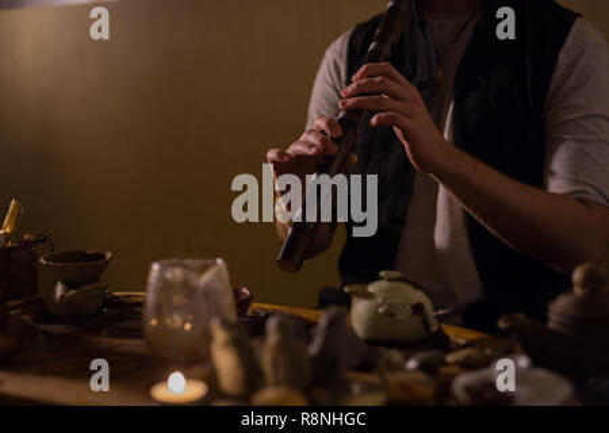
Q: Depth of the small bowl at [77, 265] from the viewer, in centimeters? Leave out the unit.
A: 101.1
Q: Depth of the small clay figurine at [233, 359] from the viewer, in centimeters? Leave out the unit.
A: 76.1
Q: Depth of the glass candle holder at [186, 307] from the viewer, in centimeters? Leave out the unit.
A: 85.4
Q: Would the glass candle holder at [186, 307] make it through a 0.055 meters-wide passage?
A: no
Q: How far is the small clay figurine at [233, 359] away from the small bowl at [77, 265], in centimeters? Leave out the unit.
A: 32.2
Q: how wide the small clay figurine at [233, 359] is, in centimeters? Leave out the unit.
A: 3.4
